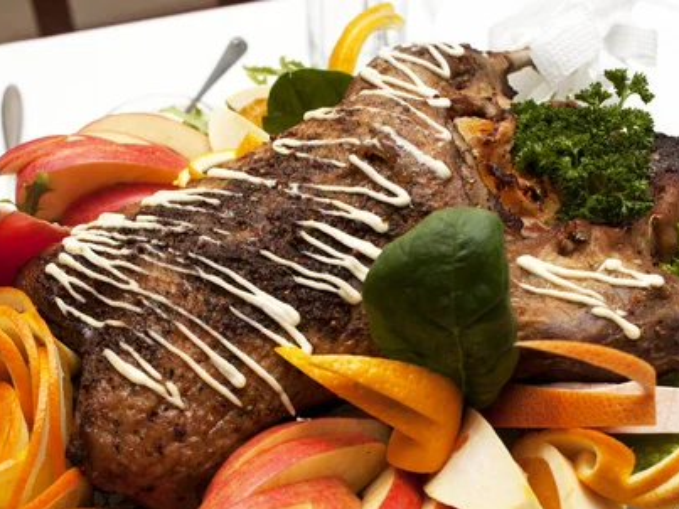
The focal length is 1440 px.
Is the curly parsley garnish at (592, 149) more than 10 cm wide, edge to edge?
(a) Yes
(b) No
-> b
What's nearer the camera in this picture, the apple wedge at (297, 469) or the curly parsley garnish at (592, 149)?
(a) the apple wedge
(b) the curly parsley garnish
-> a
